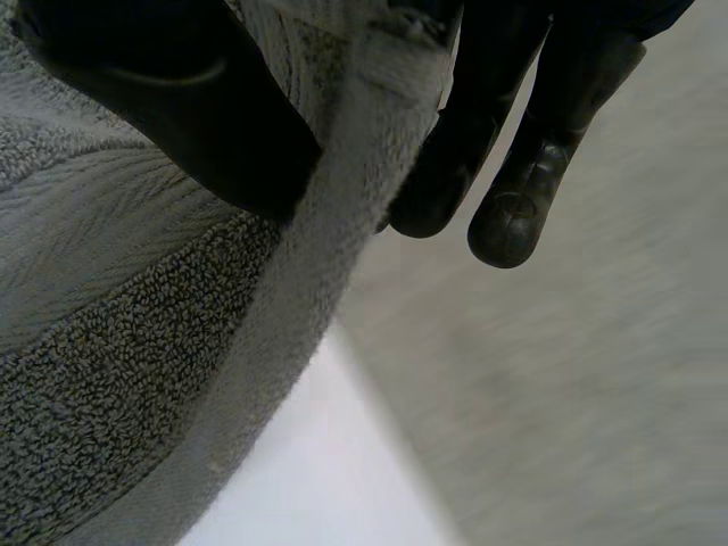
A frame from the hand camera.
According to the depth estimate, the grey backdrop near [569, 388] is 51 cm from the camera.
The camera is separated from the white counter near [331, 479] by 47 cm.
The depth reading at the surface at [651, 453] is 48 cm.
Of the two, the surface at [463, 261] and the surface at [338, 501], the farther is the surface at [463, 261].
